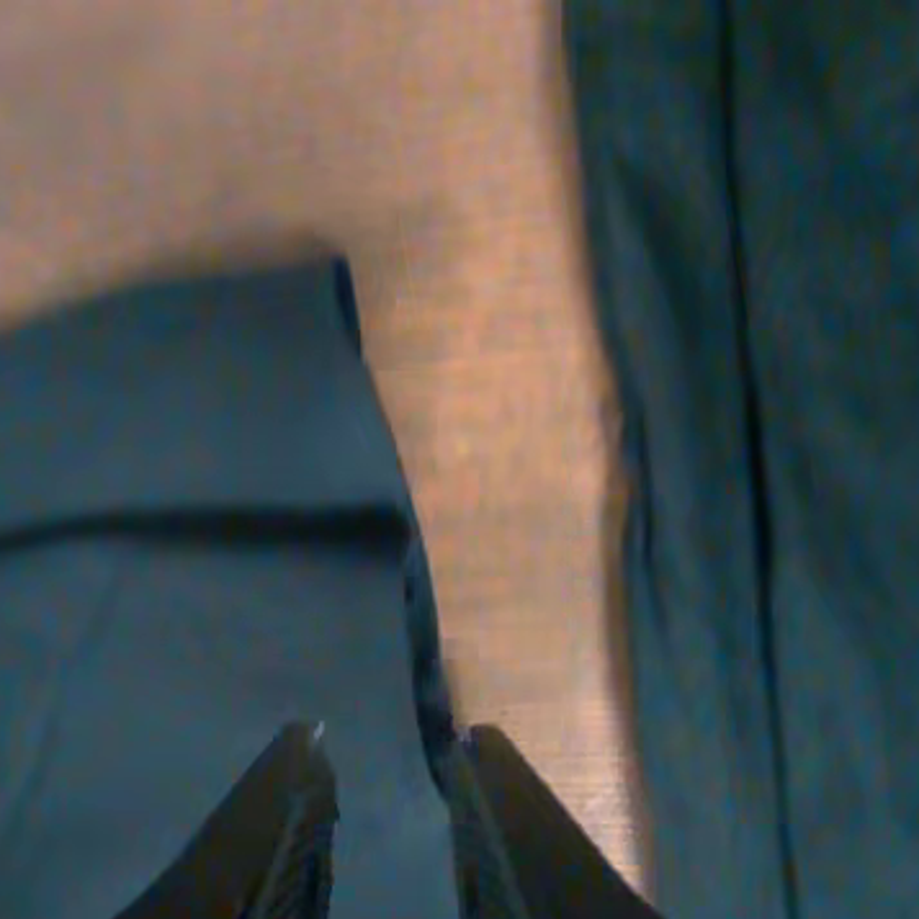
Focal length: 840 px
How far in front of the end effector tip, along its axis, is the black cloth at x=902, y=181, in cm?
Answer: 10.7cm
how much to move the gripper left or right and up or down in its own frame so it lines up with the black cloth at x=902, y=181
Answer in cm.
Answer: right: 10.4cm, up: 5.3cm
